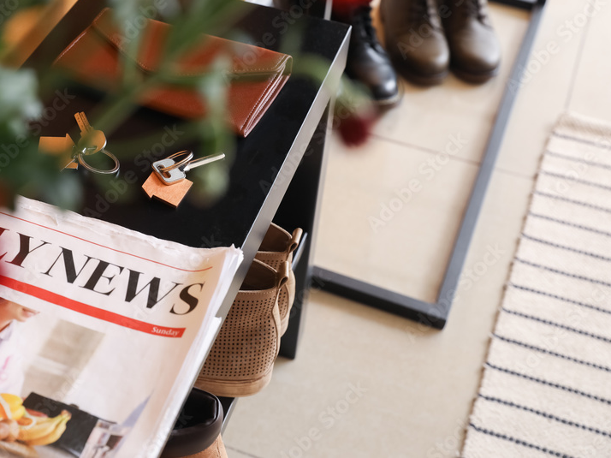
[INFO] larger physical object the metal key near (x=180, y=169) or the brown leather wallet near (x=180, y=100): The brown leather wallet.
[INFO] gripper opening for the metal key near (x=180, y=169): 20 mm.
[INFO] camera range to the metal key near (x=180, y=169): 885 mm.
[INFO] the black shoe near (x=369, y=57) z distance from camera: 1603 mm.
